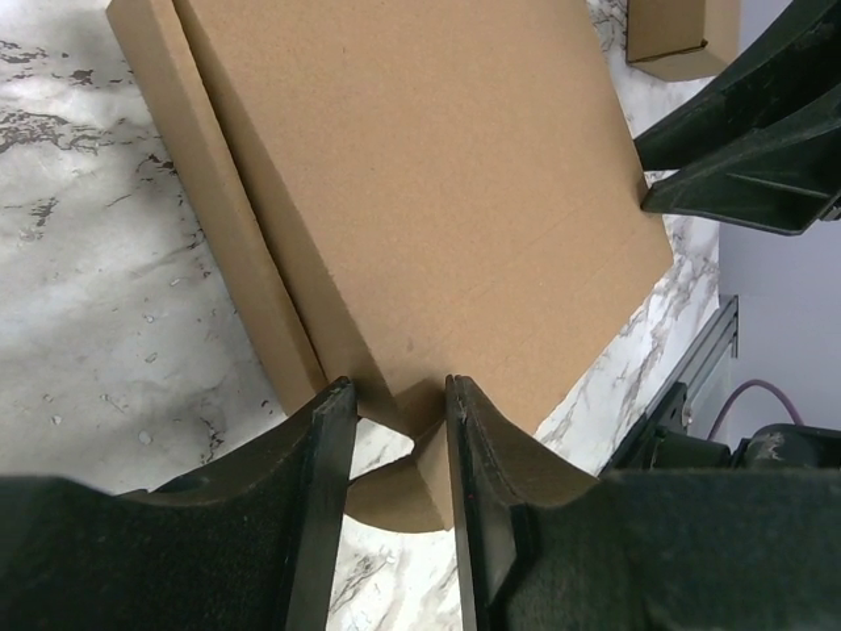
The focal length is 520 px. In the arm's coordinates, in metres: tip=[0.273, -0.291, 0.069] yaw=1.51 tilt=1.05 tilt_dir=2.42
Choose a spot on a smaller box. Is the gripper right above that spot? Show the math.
Smaller box: at (677, 33)
Going straight down, the gripper lands at: (400, 386)
Error right in the image ≈ 0.276 m
Error up in the image ≈ 0.185 m
Image right, in the arm's axes = (cos(yaw), sin(yaw)) = (cos(1.51), sin(1.51)) = (0.061, 0.998)
Image up, in the arm's axes = (-sin(yaw), cos(yaw)) = (-0.998, 0.061)
Move = error right * image right + error up * image up = 0.276 * (0.061, 0.998) + 0.185 * (-0.998, 0.061) = (-0.168, 0.287) m
Goal = tip + move = (0.273, -0.291) + (-0.168, 0.287) = (0.105, -0.004) m
Length of the move = sqrt((-0.168)^2 + 0.287^2) = 0.333 m
Lined up (within 0.02 m)? 0.333 >= 0.02, so no
